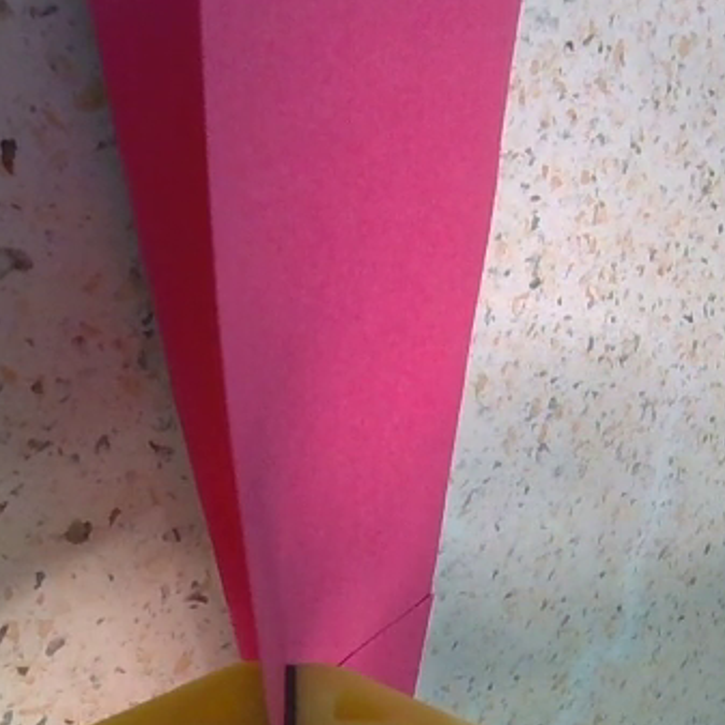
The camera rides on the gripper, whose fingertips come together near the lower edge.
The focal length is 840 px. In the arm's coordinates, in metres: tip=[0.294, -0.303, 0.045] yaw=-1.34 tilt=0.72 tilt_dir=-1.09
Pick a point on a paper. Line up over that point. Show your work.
Paper: at (306, 39)
Where the gripper would land: (130, 585)
Error right in the image ≈ 0.027 m
Error up in the image ≈ 0.073 m
Image right, in the arm's axes = (cos(yaw), sin(yaw)) = (cos(-1.34), sin(-1.34)) = (0.229, -0.973)
Image up, in the arm's axes = (-sin(yaw), cos(yaw)) = (0.973, 0.229)
Move = error right * image right + error up * image up = 0.027 * (0.229, -0.973) + 0.073 * (0.973, 0.229) = (0.077, -0.010) m
Target = tip + move = (0.294, -0.303) + (0.077, -0.010) = (0.371, -0.313) m
Length of the move = sqrt(0.077^2 + (-0.010)^2) = 0.078 m
Already lined up (within 0.02 m)? 0.078 >= 0.02, so no
